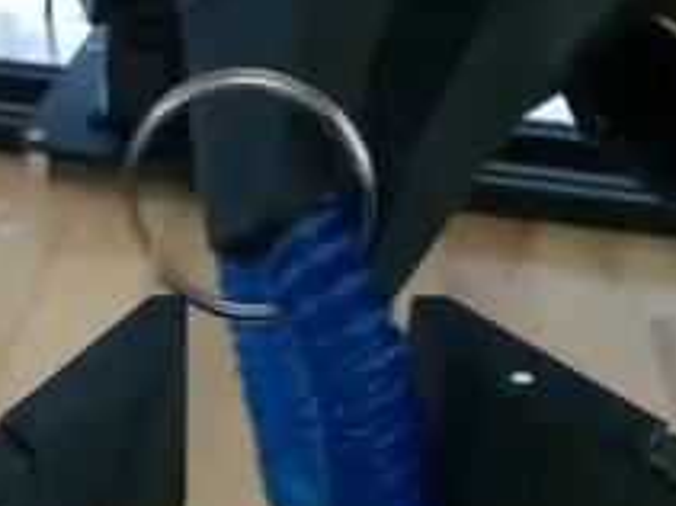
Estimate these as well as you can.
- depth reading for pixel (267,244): 10 centimetres
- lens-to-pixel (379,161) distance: 11 centimetres
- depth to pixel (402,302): 49 centimetres
